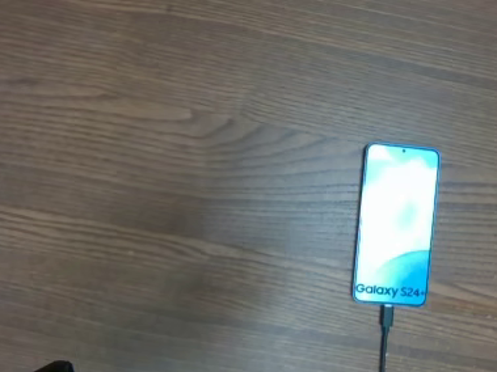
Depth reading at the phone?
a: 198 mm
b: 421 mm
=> b
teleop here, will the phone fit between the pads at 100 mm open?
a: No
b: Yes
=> b
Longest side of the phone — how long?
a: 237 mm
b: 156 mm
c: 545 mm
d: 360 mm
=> b
